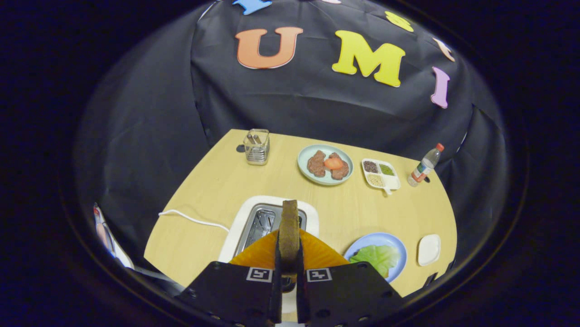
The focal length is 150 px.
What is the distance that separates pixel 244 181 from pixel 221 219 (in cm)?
15.9

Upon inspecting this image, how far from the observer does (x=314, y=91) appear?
0.590 meters

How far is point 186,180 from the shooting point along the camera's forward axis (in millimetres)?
415

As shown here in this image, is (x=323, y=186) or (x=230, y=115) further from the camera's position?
(x=230, y=115)

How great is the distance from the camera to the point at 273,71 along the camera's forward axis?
1.729 feet

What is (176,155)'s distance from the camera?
618 millimetres

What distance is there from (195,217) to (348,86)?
0.830 m

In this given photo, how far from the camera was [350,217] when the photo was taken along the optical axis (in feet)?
1.205

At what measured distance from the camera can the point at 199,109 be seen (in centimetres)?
67.1

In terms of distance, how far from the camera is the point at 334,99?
23.88 inches

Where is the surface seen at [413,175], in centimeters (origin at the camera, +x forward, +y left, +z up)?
(45.2, -49.9, -3.8)

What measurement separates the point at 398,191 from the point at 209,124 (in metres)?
1.056

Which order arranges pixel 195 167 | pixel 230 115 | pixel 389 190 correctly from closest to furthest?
pixel 389 190 < pixel 195 167 < pixel 230 115

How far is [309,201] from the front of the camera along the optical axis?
0.404 m

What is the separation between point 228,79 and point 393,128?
930 millimetres

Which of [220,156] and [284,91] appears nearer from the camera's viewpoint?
[220,156]

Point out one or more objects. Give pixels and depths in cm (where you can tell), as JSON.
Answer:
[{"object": "bread slice", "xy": [288, 227], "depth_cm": 11.8}, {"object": "toaster", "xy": [267, 222]}]

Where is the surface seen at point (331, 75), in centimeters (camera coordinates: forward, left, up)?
(52.1, -17.0, 47.7)
